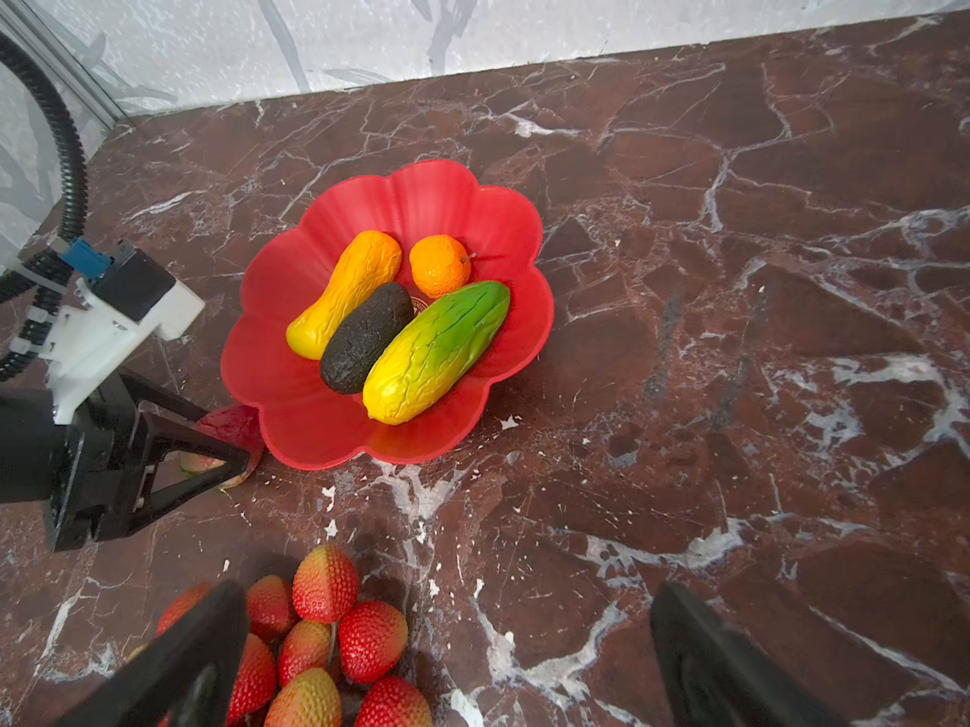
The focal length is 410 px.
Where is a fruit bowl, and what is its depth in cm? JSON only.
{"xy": [433, 198], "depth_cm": 35.4}
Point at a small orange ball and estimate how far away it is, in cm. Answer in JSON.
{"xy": [441, 261], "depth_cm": 31.0}
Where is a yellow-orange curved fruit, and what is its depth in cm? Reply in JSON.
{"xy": [372, 255], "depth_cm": 33.6}
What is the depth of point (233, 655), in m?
0.087
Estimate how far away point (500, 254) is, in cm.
32.2
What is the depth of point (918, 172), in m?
0.294
